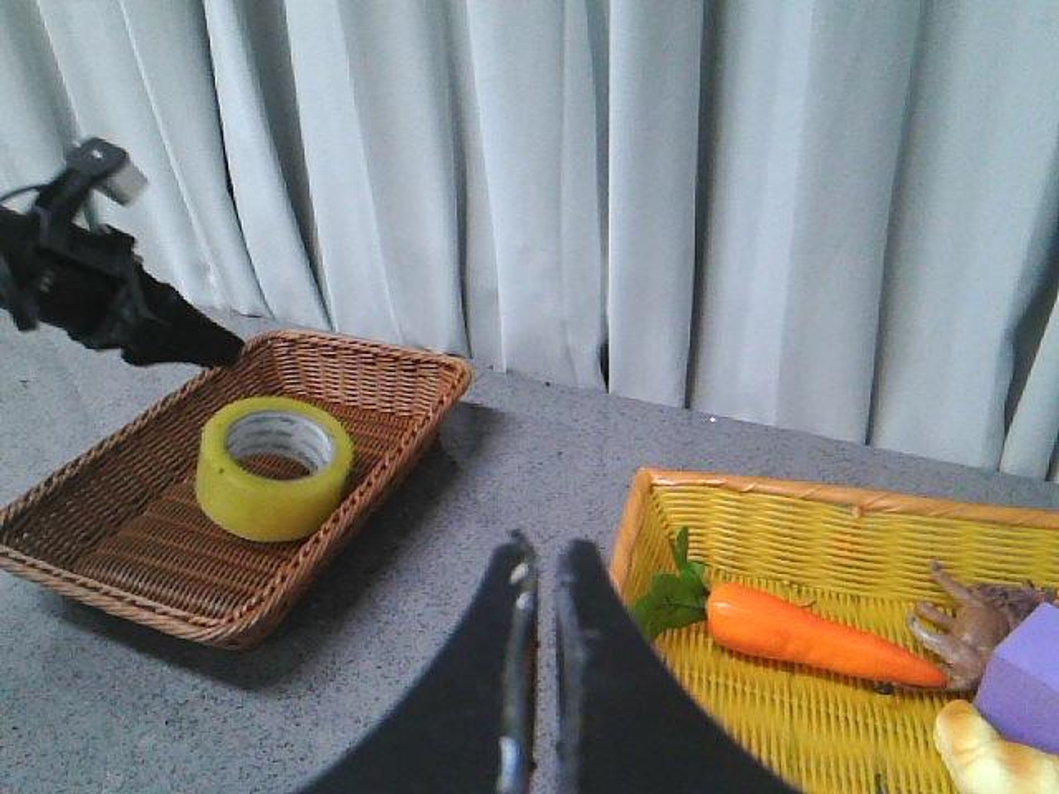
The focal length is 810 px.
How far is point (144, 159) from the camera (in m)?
0.911
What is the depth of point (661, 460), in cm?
70.9
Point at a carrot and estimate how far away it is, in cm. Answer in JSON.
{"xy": [752, 621], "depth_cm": 50.1}
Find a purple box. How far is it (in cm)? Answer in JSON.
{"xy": [1016, 698], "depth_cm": 44.3}
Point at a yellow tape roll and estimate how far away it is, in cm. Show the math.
Pixel: (258, 508)
Endpoints: (198, 457), (344, 480)
Size in the image = sqrt((344 - 198)**2 + (480 - 457)**2) = 148 px
Real size ~ 11.2 cm
Depth = focal length * real size / size in the image = 810 * 11.2 / 148 = 61.3 cm
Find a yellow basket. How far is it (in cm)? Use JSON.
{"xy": [848, 553], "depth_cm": 56.1}
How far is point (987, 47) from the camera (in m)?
0.549
